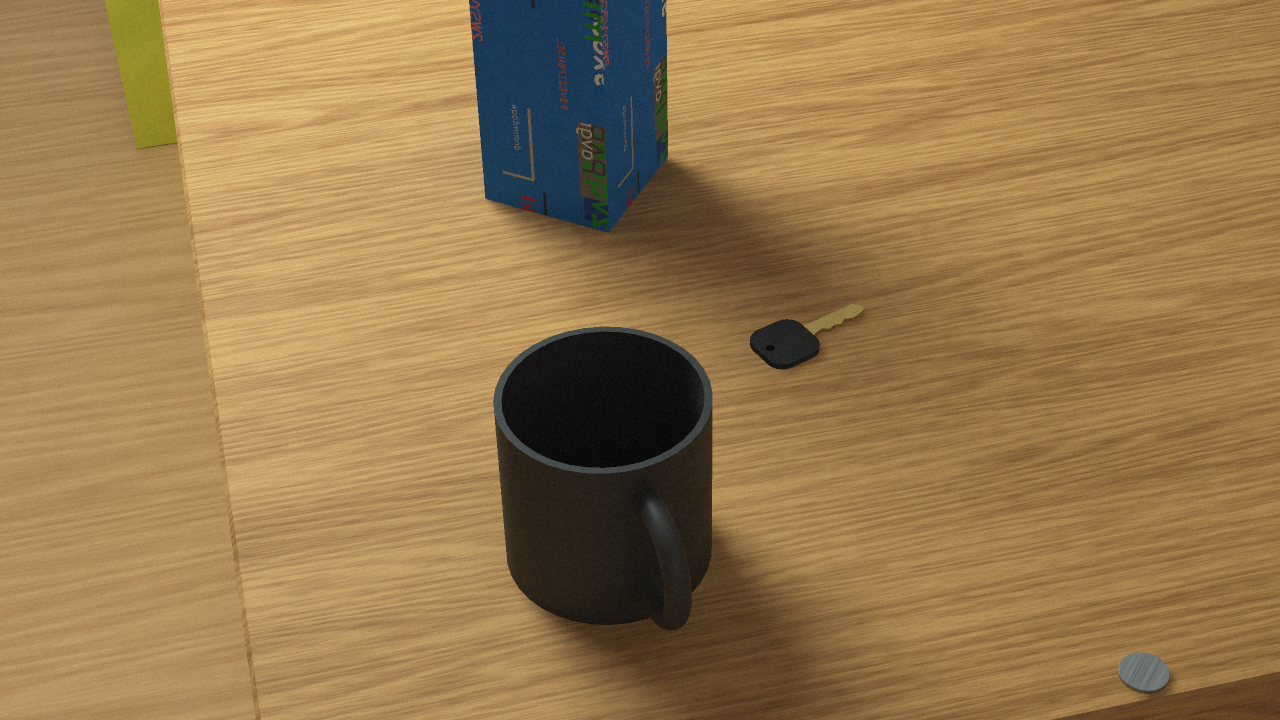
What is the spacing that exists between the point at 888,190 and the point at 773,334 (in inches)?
4.90

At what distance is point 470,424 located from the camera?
0.887m

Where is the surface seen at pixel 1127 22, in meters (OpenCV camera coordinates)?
(0.259, -0.179, 1.115)

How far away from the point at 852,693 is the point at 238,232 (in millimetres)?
390

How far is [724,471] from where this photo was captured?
86.3 centimetres

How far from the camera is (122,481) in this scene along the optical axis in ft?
6.728

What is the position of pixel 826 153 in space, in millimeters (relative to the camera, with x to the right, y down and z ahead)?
(91, -101, 1030)

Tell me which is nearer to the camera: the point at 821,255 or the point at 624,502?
the point at 624,502

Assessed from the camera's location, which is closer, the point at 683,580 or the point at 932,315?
the point at 683,580

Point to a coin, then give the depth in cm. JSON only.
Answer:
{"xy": [1144, 673], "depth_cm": 77.5}

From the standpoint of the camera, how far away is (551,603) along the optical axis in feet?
2.630

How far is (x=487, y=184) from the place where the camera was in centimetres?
99.9

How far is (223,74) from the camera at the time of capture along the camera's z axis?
109.3 centimetres

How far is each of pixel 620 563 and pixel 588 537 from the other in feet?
0.059

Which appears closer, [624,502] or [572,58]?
[624,502]

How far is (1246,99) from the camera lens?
105.8cm

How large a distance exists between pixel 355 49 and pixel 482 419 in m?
0.301

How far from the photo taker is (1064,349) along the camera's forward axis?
0.916 metres
